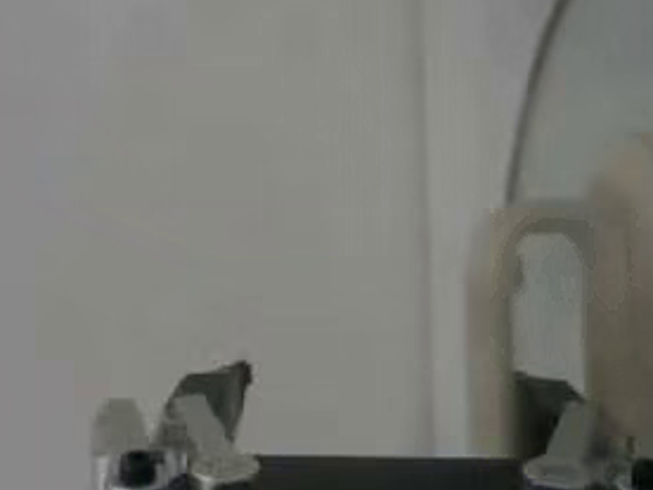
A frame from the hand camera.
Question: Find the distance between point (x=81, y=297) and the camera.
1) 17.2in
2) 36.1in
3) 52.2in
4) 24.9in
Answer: 1

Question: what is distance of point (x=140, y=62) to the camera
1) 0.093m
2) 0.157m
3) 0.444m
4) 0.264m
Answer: 3

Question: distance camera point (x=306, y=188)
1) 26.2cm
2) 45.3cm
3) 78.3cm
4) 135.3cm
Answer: 2

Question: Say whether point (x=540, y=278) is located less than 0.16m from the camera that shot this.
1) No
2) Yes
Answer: 1

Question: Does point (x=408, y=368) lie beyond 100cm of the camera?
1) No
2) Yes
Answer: 1

